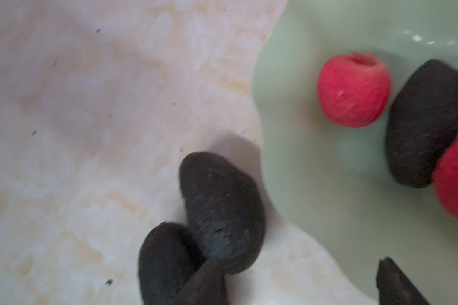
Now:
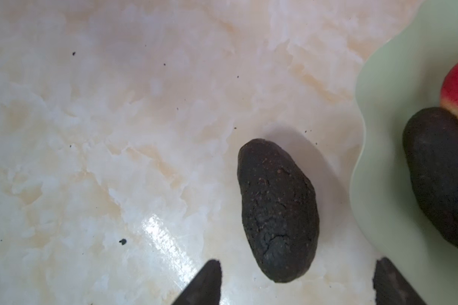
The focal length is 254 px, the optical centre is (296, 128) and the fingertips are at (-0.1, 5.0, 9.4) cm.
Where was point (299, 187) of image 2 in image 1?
[230, 184]
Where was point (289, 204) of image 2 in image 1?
[220, 200]
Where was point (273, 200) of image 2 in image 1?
[206, 202]
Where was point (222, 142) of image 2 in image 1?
[173, 166]
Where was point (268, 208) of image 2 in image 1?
[203, 210]
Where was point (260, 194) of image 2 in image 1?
[196, 200]
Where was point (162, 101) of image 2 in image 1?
[115, 148]
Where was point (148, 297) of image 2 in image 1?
out of view
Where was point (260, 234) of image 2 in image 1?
[201, 236]
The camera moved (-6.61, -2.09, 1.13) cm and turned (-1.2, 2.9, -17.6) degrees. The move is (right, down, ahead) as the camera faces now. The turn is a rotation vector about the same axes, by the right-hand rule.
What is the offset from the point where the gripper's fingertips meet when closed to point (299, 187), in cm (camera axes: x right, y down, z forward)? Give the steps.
Match in image 1: (230, 184)
Lens distortion: small
Corrected for the turn = (230, 184) rotated by (1.2, -2.9, 17.6) degrees = (203, 155)
Disparity in x = 203 - 299 = -96 px
Pixels from centre = 203 - 296 = -93 px
Depth = (focal length * move right - pixels from centre * move ahead) / disparity = (254 * (-6.61) - (-93) * 1.13) / (-96) = (-1678.94 - (-105.09)) / (-96) = -1573.85 / (-96) = 16.4 cm
Right of the camera: about 0.2 cm
Down from the camera: about 3.6 cm
Offset = (right, down, depth) - fingertips = (0.2, 3.6, 16.4) - (-0.1, 5.0, 9.4) = (0.3, -1.4, 7.0) cm
Is that point where the fingertips would close? no
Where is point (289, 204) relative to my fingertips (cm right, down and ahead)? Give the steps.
Match in image 1: (220, 200)
Lens distortion: small
Corrected for the turn = (220, 200) rotated by (1.2, -2.9, 17.6) degrees = (189, 167)
Disparity in x = 189 - 289 = -100 px
Pixels from centre = 189 - 296 = -107 px
Depth = (focal length * move right - pixels from centre * move ahead) / disparity = (254 * (-6.61) - (-107) * 1.13) / (-100) = (-1678.94 - (-120.91)) / (-100) = -1558.03 / (-100) = 15.6 cm
Right of the camera: about -0.4 cm
Down from the camera: about 4.3 cm
Offset = (right, down, depth) - fingertips = (-0.4, 4.3, 15.6) - (-0.1, 5.0, 9.4) = (-0.3, -0.7, 6.2) cm
Is that point where the fingertips would close? no
